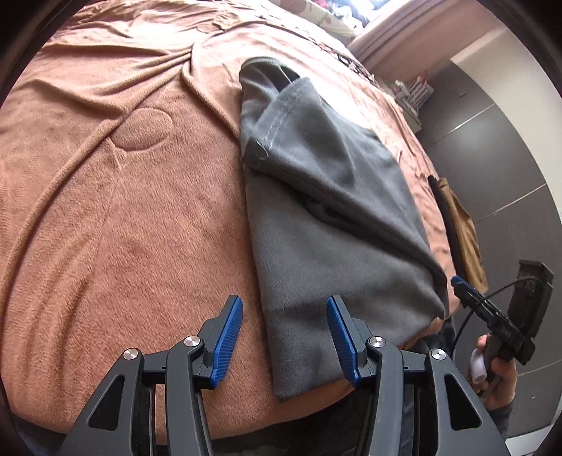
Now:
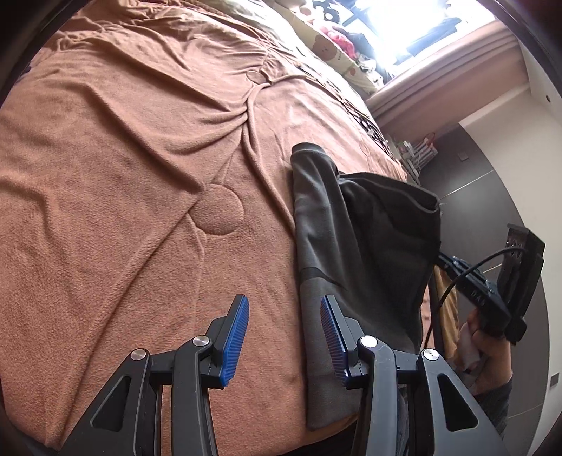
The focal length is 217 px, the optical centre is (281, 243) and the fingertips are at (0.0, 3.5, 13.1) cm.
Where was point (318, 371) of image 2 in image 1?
[276, 306]
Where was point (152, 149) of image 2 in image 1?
[80, 96]
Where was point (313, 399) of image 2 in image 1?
[275, 348]
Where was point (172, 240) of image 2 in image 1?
[88, 163]
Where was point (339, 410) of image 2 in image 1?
[314, 372]
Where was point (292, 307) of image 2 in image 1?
[233, 217]
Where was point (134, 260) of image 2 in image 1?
[48, 187]
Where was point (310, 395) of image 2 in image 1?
[270, 343]
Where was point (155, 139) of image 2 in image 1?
[86, 90]
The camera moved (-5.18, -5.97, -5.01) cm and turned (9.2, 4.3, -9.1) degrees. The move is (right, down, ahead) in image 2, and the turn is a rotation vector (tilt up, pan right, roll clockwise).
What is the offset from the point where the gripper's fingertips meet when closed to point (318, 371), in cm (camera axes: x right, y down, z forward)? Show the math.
Match in image 1: (276, 306)
Lens distortion: too large to triangulate
Depth ≈ 16.3 cm
Right of the camera ≈ 3.2 cm
Down from the camera ≈ 11.2 cm
From the fingertips = (right, down, depth) − fingertips = (3.2, 11.2, 16.3) − (0.0, 3.5, 13.1) = (3.2, 7.7, 3.2) cm
If I closed now, would that point be between the fingertips? no
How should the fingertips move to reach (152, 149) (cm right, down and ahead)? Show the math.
Match in image 1: (80, 96)
Lens distortion: too large to triangulate
Depth ≈ 15.2 cm
Right of the camera ≈ -11.3 cm
Down from the camera ≈ -8.3 cm
From the fingertips = (right, down, depth) − fingertips = (-11.3, -8.3, 15.2) − (0.0, 3.5, 13.1) = (-11.3, -11.8, 2.1) cm
If I closed now, would that point be between the fingertips? no
